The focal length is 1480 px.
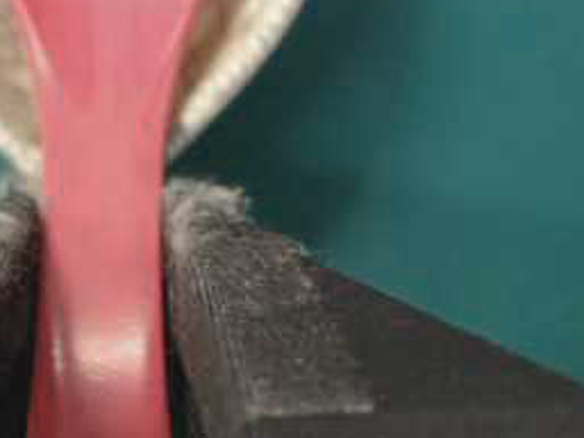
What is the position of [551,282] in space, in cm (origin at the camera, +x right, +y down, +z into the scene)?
(3.4, 0.8, 20.1)

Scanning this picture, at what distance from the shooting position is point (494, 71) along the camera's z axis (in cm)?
21.6

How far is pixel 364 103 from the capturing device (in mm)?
211

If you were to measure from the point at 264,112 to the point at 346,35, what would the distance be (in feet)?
0.06

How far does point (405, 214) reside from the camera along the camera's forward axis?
20.3 cm

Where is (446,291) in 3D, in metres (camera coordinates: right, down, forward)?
(0.020, 0.010, 0.198)

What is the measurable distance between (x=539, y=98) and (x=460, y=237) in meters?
0.03

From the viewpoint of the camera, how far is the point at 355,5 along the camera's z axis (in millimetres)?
218

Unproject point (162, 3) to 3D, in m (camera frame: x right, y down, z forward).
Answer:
(-0.016, -0.027, 0.184)

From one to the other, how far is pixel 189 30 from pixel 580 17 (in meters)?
0.07

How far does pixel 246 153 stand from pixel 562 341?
0.05 m

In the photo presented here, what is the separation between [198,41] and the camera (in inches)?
7.45

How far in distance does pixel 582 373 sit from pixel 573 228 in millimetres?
21

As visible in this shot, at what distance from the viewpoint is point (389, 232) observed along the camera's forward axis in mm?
201

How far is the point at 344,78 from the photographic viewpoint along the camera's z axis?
8.35 inches

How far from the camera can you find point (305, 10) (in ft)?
0.71

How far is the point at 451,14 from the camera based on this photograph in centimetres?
22.0
